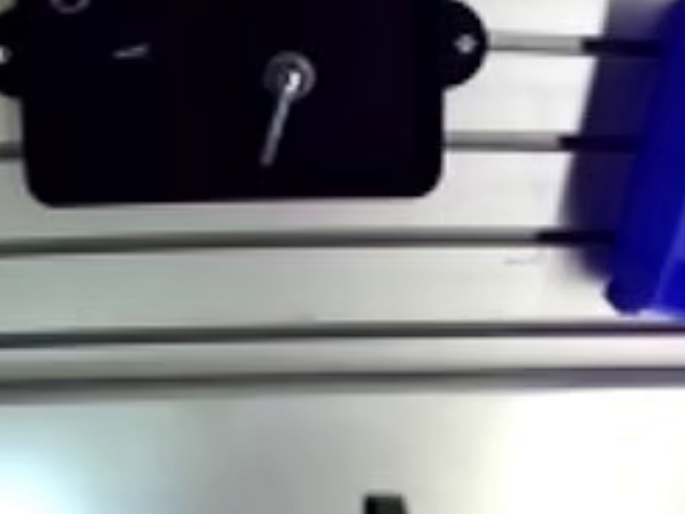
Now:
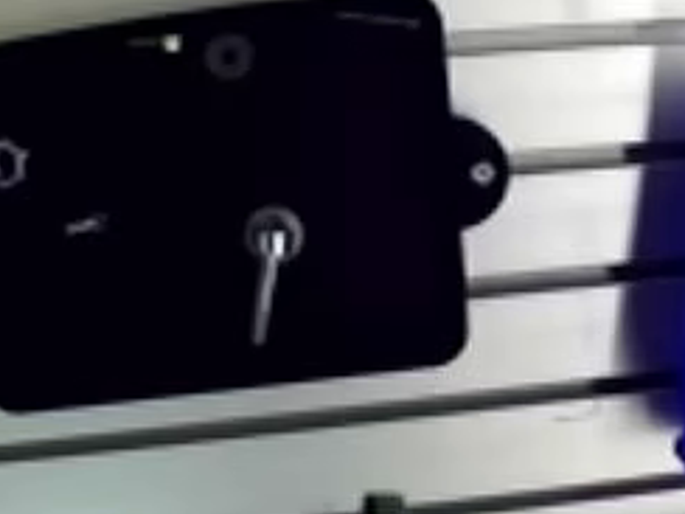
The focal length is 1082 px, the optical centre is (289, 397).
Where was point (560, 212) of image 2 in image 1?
[525, 86]
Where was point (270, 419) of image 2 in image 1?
[266, 236]
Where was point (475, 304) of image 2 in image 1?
[449, 152]
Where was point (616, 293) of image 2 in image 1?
[564, 159]
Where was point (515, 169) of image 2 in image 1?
[492, 46]
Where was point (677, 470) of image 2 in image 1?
[604, 315]
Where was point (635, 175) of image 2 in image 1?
[590, 64]
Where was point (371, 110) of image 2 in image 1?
out of view
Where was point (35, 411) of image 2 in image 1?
[68, 207]
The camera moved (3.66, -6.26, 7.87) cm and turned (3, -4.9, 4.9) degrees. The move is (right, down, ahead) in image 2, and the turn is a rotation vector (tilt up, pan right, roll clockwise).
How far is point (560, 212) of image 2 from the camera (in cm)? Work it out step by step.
Same point in image 1: (525, 86)
Lens distortion: too large to triangulate
Estimated depth ≈ 42.6 cm
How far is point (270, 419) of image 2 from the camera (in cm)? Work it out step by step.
Same point in image 1: (266, 236)
Lens distortion: small
With the camera's turn undone = (266, 236) rotated by (-3, 4.9, -4.9) degrees = (347, 292)
Parallax in y = 292 - 419 = -127 px
Pixels from centre = 292 - 397 = -105 px
Depth = (focal length · move down - pixels from centre · move ahead) / parallax = (1082 · (-6.26) - (-105) · 7.87) / (-127) = (-6773.32 - (-826.35)) / (-127) = -5946.97 / (-127) = 46.8 cm
